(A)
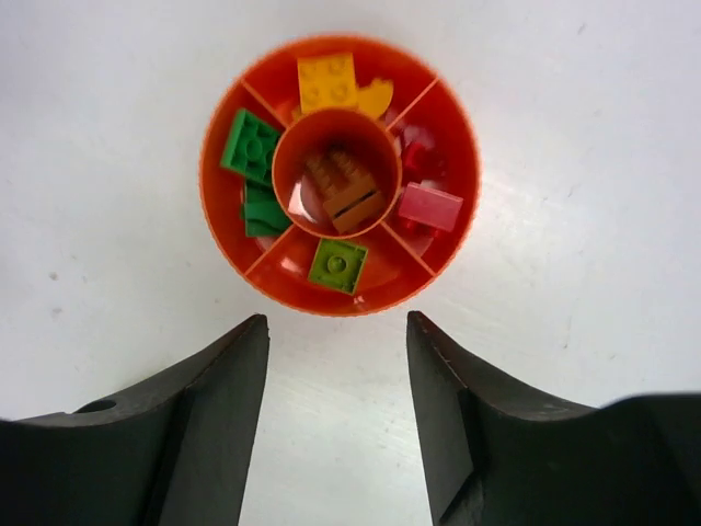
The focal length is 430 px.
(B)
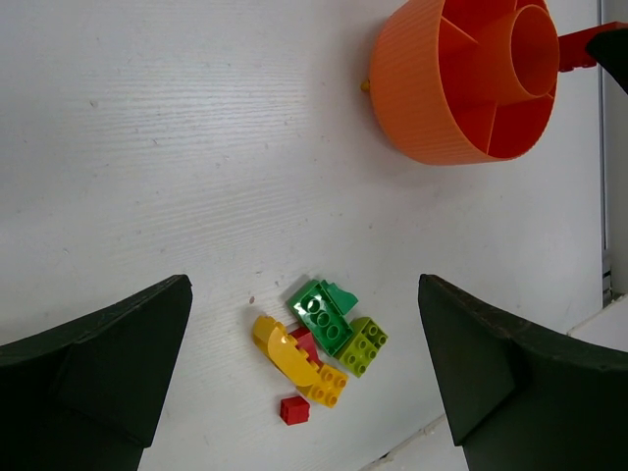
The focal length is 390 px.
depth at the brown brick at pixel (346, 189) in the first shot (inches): 9.3
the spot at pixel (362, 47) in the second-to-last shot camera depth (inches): 8.9
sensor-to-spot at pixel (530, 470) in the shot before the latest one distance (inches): 2.1
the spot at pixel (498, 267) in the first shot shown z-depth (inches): 12.8
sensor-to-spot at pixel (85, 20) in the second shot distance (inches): 9.1
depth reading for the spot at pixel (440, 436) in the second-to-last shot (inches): 3.6
